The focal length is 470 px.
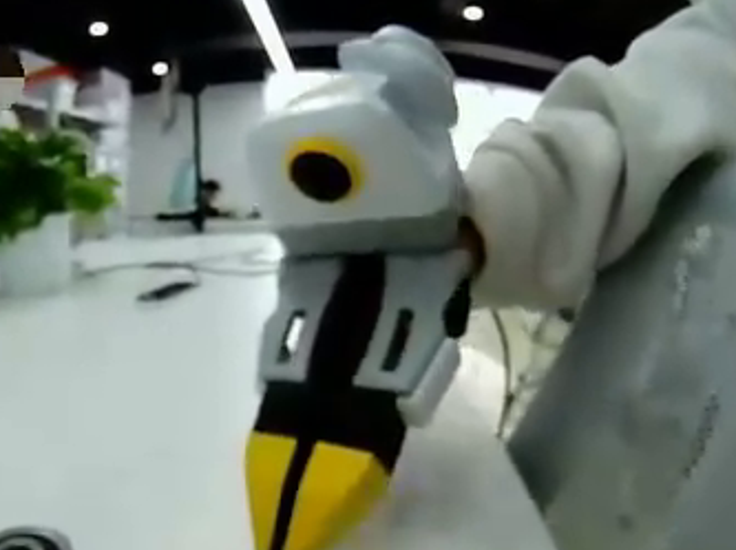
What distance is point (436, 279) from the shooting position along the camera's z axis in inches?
6.94

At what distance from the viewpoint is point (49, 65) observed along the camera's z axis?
3230 millimetres

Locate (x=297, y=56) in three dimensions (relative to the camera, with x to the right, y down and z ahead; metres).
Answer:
(-0.686, -2.628, 5.139)

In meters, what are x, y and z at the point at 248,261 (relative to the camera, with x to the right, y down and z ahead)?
(-0.247, -0.030, 0.963)

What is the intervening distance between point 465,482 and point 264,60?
225.44 inches

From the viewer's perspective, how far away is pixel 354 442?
142 mm

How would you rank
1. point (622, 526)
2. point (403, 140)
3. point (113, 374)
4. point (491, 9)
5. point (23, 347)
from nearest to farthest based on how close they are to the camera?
point (403, 140) < point (622, 526) < point (113, 374) < point (23, 347) < point (491, 9)

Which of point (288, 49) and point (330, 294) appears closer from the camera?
point (330, 294)

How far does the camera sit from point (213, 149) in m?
5.055

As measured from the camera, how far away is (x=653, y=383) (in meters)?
0.202

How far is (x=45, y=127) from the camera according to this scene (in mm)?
2891

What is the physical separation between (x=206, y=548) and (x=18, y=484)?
104mm

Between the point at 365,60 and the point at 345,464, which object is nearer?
the point at 345,464

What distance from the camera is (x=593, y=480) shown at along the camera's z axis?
0.209m

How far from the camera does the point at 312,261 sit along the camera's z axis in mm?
200

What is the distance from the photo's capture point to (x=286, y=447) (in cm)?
14.8

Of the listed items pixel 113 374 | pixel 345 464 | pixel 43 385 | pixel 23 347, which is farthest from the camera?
pixel 23 347

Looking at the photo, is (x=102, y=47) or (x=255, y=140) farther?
(x=102, y=47)

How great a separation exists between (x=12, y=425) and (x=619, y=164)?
0.383 m

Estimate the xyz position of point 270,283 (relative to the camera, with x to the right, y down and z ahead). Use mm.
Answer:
(-150, 13, 719)

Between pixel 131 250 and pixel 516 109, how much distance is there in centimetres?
526.8

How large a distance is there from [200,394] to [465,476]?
17.7cm

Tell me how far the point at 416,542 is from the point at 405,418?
2.25 inches
